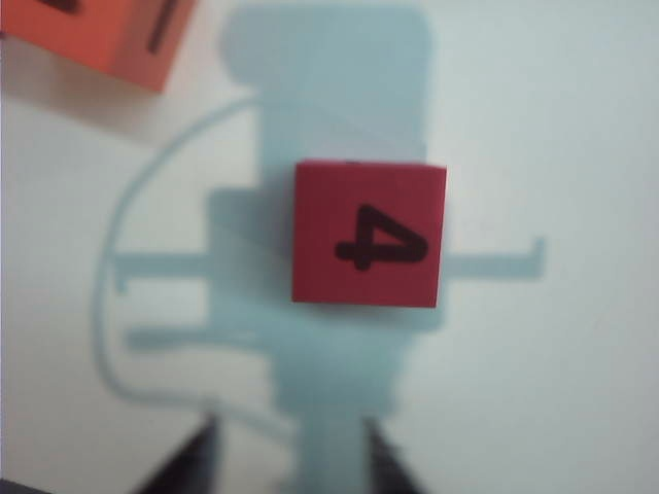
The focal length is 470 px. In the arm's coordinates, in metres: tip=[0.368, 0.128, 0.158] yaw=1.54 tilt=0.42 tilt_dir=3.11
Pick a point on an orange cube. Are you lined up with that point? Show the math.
Orange cube: at (127, 38)
Going straight down, the gripper lands at: (320, 291)
Gap right in the picture ≈ -0.063 m
Gap up in the picture ≈ 0.096 m
Picture right, in the arm's axes = (cos(yaw), sin(yaw)) = (cos(1.54), sin(1.54)) = (0.031, 1.000)
Picture up, in the arm's axes = (-sin(yaw), cos(yaw)) = (-1.000, 0.031)
Move = gap right × picture right + gap up × picture up = -0.063 × (0.031, 1.000) + 0.096 × (-1.000, 0.031) = (-0.098, -0.060) m
Target = tip + move = (0.368, 0.128) + (-0.098, -0.060) = (0.270, 0.068) m
Distance to move = √((-0.098)² + (-0.060)²) = 0.115 m
Lined up (within 0.02 m)? 0.115 ≥ 0.02, so no
